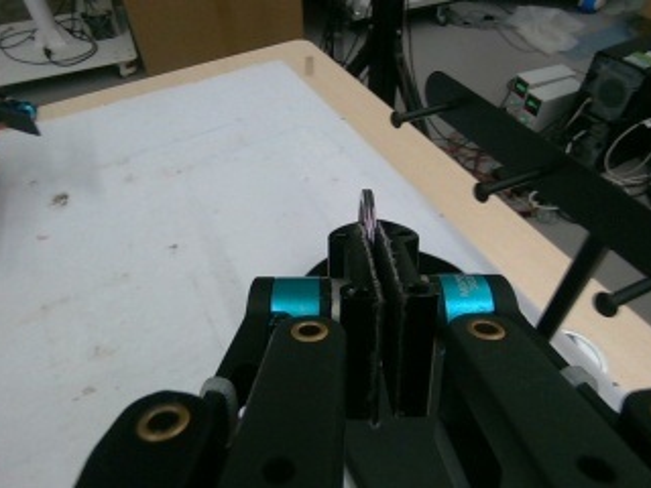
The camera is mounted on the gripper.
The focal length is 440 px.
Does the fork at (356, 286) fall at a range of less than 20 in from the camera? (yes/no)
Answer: I don't see the fork anywhere in the frame.
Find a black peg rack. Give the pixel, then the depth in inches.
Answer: (546, 184), 8 in
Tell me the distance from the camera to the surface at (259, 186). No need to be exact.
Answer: Approximately 19 in.
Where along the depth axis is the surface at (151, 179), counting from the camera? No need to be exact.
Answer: It's roughly 19 in from the lens.
